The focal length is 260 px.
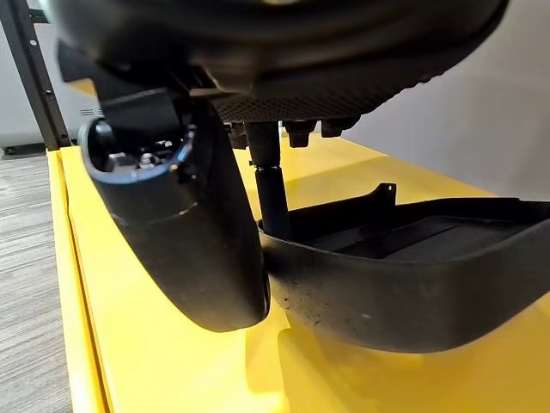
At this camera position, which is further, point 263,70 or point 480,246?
point 480,246

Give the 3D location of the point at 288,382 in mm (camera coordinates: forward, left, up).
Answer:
(161, -9, -104)

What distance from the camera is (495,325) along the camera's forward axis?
7.7cm

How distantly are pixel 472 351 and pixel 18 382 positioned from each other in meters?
0.999

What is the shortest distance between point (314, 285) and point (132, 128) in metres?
0.067

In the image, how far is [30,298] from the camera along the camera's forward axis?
90.7 cm

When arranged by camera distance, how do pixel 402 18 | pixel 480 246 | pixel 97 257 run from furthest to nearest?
pixel 97 257
pixel 480 246
pixel 402 18

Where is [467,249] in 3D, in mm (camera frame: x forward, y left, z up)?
(149, -110, -20)

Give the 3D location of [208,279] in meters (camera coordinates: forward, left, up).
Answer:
(0.072, 0.018, -0.018)

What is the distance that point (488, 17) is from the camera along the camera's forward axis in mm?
49

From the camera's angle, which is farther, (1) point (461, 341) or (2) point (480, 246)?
(2) point (480, 246)

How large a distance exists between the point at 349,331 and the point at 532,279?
6.2 centimetres

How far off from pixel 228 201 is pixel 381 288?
4.8 cm

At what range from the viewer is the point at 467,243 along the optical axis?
15.7 centimetres

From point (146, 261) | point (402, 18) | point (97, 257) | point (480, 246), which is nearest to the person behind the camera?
point (402, 18)

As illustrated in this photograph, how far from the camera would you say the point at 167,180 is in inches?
2.07

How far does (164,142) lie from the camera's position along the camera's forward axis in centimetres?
5.6

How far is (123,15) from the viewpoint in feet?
0.134

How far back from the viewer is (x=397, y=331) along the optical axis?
7.3 cm

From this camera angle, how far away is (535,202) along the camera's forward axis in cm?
17.9

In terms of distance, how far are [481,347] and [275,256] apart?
0.199 meters

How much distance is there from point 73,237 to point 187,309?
282 mm

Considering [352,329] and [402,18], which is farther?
[352,329]
